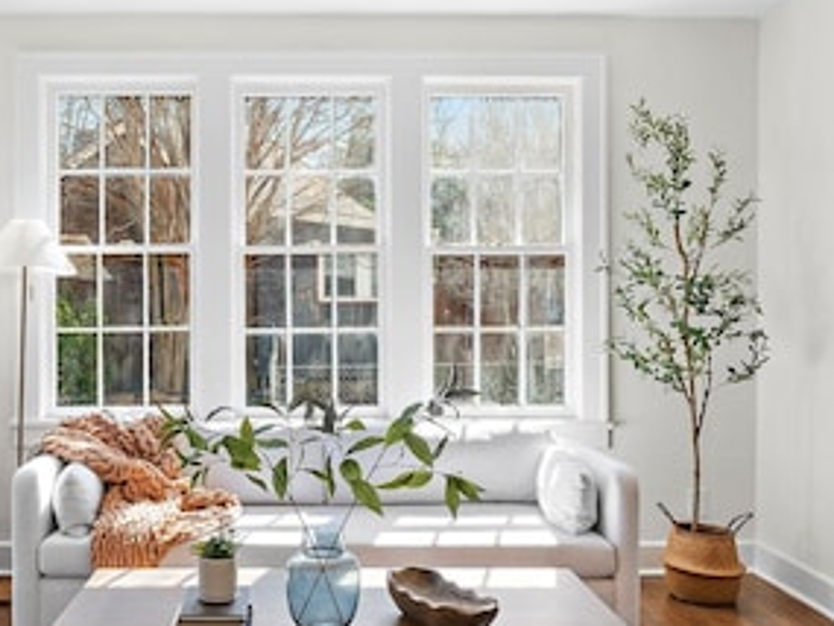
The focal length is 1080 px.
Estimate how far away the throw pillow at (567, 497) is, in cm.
412.5
